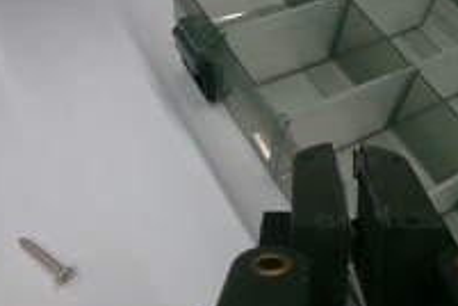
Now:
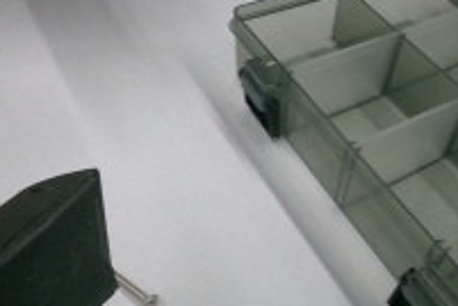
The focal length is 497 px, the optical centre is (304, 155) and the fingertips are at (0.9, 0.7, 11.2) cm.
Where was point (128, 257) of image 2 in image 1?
[46, 226]
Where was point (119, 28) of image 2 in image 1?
out of view
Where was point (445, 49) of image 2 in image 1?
[395, 13]
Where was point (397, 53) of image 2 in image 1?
[344, 16]
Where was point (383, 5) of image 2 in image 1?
out of view
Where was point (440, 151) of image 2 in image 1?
[383, 122]
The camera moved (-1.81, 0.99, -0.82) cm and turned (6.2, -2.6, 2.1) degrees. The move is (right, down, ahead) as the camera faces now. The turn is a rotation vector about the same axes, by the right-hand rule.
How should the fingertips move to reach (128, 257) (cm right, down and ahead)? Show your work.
In image 1: (46, 226)
Lens distortion: small
Corrected for the turn = (46, 226) rotated by (-6.2, 2.6, -2.1) degrees = (72, 289)
Shift in x = 72 - 128 = -56 px
Pixels from centre = 72 - 304 = -232 px
Depth = (focal length · move right - pixels from centre · move ahead) / shift = (497 · (-1.81) - (-232) · (-0.82)) / (-56) = (-899.57 - 190.24) / (-56) = -1089.81 / (-56) = 19.5 cm
Right of the camera = (x - centre x) · depth / focal length = (128 - 304) · 19.5 / 497 = -6.9 cm
Down from the camera = (y - centre y) · depth / focal length = (257 - 155) · 19.5 / 497 = 4.0 cm
Offset = (right, down, depth) - fingertips = (-6.9, 4.0, 19.5) - (0.9, 0.7, 11.2) = (-7.8, 3.3, 8.3) cm
Between the fingers? no
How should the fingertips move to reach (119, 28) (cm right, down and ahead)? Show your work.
In image 1: out of view, so can't triangulate
Depth by eye ≈ 28.2 cm
Right of the camera = (x - centre x) · depth / focal length = (119 - 304) · 28.2 / 497 = -10.5 cm
Down from the camera = (y - centre y) · depth / focal length = (28 - 155) · 28.2 / 497 = -7.2 cm
Offset = (right, down, depth) - fingertips = (-10.5, -7.2, 28.2) - (0.9, 0.7, 11.2) = (-11.4, -7.9, 17.0) cm
Between the fingers? no
